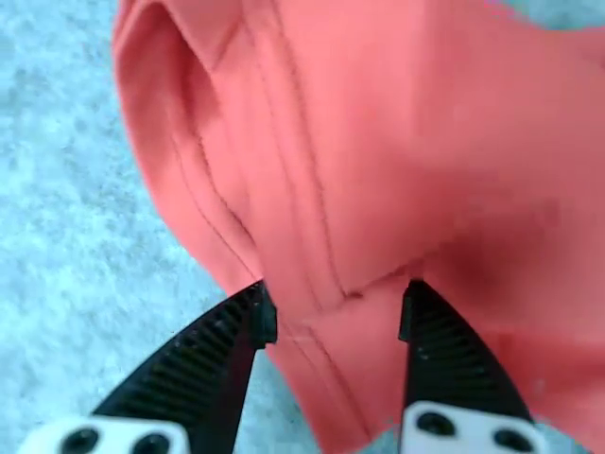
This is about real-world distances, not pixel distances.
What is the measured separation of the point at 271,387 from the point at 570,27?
5.74 inches

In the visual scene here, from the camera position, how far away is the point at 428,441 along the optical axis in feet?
0.233

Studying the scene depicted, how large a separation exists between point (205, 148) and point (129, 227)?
37 millimetres

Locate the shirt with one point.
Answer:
(378,161)

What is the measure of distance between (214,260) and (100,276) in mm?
39

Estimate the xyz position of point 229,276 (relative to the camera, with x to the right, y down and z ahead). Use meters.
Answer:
(-0.020, 0.017, 0.134)

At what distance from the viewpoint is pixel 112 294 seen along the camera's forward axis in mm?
142

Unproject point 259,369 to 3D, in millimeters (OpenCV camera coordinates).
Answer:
(-12, 52, 152)

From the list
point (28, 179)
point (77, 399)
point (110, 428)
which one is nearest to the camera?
point (110, 428)

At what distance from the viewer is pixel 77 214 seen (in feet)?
0.430

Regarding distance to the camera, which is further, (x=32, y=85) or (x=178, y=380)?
(x=32, y=85)

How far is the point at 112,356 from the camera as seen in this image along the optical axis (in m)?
0.150

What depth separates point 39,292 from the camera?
0.140 metres

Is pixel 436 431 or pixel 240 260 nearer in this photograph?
pixel 436 431

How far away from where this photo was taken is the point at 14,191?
128 millimetres

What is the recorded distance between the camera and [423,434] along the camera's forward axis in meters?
0.073

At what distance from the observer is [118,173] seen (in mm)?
128

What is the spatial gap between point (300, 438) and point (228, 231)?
0.094m
